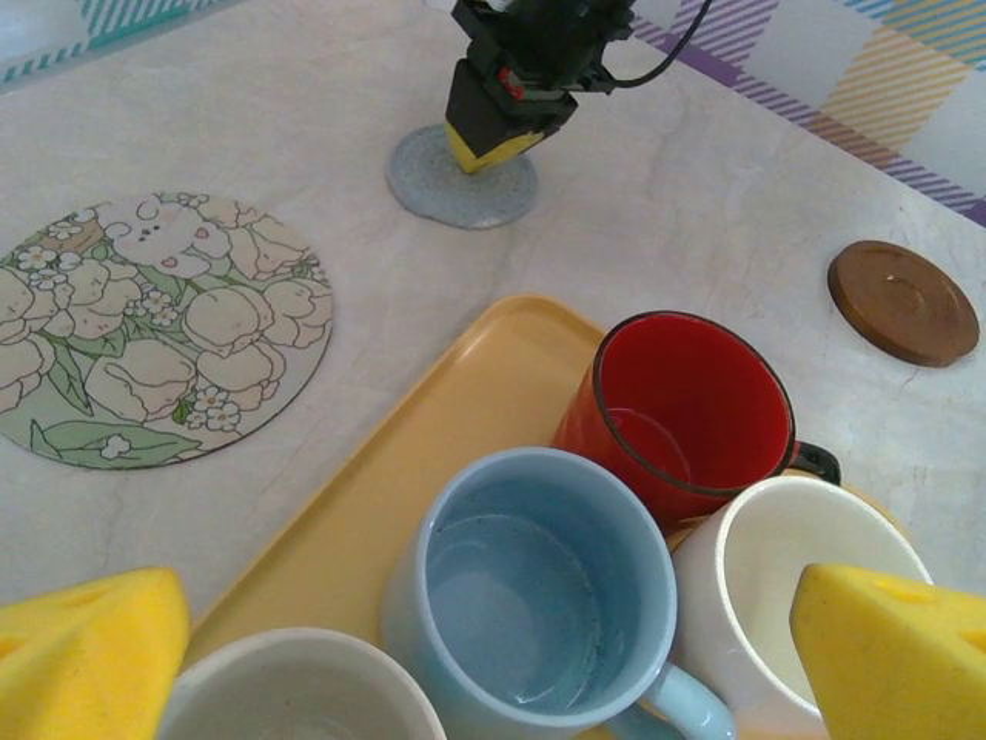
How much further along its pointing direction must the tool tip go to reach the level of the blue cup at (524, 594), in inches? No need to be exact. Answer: 5 inches along the approach axis.
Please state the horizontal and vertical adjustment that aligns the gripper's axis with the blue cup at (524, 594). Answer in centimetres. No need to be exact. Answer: Go 2 centimetres right and 14 centimetres down.
